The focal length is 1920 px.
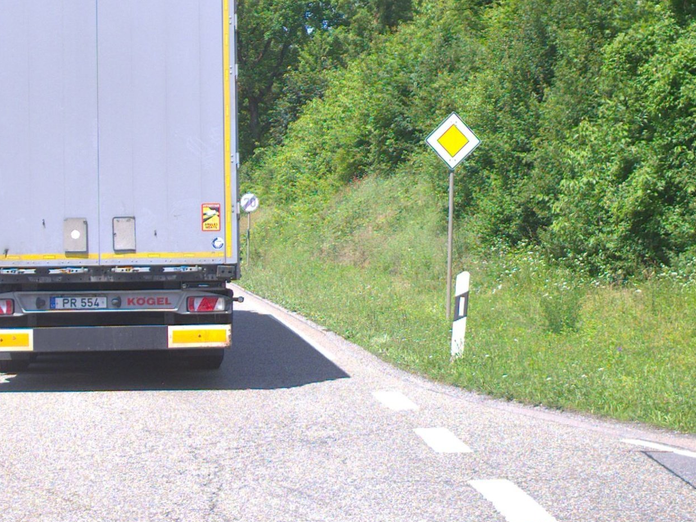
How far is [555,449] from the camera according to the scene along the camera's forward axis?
13.6 metres

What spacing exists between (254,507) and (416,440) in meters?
3.54

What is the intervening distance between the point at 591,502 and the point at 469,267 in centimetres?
2763

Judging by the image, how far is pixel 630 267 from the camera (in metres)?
30.0

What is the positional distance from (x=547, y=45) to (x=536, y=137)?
477 cm

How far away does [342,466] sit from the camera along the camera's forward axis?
41.4ft

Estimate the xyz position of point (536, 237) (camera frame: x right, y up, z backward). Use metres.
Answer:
(3.56, 0.44, -36.52)

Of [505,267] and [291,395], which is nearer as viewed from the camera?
[291,395]

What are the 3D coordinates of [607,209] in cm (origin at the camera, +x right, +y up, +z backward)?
(407, 80, -3044)

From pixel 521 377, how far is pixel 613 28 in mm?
17108

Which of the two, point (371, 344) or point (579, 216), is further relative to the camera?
point (579, 216)

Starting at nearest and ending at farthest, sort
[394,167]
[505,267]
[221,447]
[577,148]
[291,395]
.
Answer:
[221,447]
[291,395]
[577,148]
[505,267]
[394,167]

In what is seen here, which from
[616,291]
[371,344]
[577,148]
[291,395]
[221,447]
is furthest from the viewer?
[577,148]

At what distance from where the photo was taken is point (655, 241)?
29407 mm

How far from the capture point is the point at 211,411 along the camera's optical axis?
16.5m

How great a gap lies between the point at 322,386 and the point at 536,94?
19.2 metres

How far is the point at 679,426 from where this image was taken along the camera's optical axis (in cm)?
1451

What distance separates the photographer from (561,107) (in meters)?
40.3

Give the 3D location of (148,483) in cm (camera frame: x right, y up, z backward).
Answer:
(-122, -135, -1172)

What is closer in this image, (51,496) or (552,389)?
(51,496)

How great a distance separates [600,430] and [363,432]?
1.82 m

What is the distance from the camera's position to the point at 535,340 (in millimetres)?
24476

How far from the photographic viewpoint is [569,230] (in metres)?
33.6
